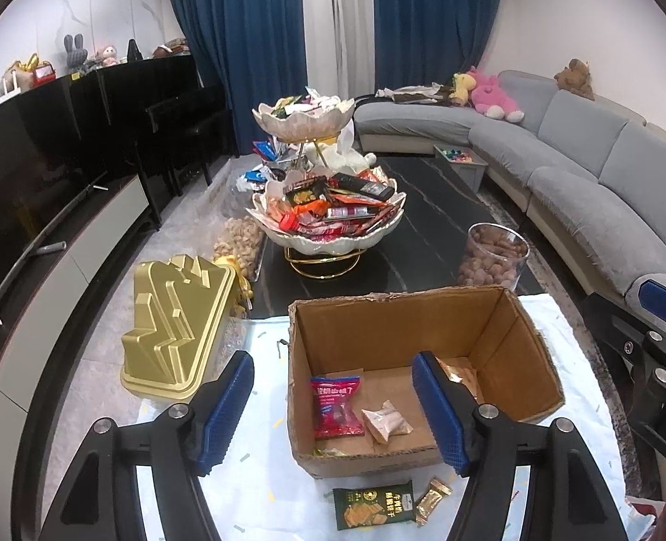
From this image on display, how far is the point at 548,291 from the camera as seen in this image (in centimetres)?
95.5

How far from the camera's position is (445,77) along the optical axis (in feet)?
6.530

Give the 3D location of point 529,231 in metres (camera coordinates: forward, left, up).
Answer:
(1.215, -1.025, 0.212)

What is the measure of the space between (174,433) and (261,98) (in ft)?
8.345

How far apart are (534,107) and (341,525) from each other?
8.080 ft

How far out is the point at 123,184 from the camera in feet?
3.831

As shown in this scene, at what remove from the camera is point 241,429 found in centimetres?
30.7

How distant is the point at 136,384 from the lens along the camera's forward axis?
0.250 meters

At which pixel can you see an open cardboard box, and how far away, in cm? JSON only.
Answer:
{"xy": [410, 323], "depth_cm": 29.3}

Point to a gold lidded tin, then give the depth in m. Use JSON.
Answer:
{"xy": [175, 323], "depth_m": 0.275}

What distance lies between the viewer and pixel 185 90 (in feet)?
6.129

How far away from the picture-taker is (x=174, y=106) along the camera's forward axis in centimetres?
133.2

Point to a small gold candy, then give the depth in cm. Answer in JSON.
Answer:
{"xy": [432, 498], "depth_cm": 22.4}

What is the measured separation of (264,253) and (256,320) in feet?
0.582

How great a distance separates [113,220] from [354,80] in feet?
6.993

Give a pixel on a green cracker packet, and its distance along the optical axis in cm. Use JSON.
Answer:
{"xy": [373, 506], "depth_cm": 22.3}

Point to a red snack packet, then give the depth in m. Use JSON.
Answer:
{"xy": [336, 404], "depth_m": 0.294}

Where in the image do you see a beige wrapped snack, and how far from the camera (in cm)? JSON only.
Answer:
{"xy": [387, 422], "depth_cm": 27.3}

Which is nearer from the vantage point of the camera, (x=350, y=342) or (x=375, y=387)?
(x=350, y=342)

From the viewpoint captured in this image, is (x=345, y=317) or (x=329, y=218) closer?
(x=345, y=317)

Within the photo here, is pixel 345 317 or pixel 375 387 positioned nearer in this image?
pixel 345 317

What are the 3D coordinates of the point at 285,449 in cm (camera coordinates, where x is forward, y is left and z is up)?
(28.9, 5.8, -21.5)

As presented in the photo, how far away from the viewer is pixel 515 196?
3.997 feet
